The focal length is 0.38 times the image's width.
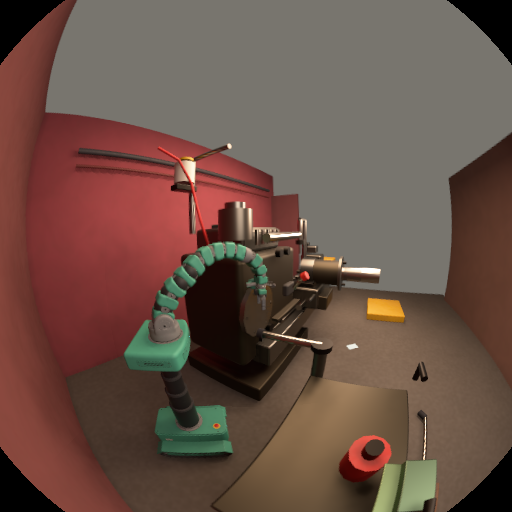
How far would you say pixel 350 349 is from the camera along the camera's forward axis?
81.35 inches

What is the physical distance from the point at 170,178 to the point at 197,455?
3.101 m

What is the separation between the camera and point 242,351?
1.439 meters

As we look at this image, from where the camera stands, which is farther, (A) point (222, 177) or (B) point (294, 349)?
(A) point (222, 177)

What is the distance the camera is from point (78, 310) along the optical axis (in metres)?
1.424

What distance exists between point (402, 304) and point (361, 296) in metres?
1.004

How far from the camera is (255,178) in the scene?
14.082 ft

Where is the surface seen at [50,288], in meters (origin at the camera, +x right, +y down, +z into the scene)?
(-2.121, 0.336, 1.146)

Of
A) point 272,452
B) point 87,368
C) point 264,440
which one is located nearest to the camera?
point 272,452

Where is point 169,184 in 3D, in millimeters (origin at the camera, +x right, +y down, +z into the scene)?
(-1233, -1019, 2426)

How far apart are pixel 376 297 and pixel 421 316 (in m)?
1.281

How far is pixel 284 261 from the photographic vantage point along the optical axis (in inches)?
77.65

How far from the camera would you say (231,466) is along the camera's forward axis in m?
0.724

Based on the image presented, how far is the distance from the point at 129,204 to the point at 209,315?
1.670 meters

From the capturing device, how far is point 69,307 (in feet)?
4.365

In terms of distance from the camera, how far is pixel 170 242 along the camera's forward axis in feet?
8.342

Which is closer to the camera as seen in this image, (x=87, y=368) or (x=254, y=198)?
(x=87, y=368)

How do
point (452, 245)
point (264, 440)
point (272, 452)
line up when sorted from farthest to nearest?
point (452, 245) > point (264, 440) > point (272, 452)

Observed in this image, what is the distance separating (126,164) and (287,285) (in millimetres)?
2320

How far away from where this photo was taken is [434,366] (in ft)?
4.185

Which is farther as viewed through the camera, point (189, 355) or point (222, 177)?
point (222, 177)

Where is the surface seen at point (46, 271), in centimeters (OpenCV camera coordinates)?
(-213.2, 15.8, 111.2)

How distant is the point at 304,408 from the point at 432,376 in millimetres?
1765
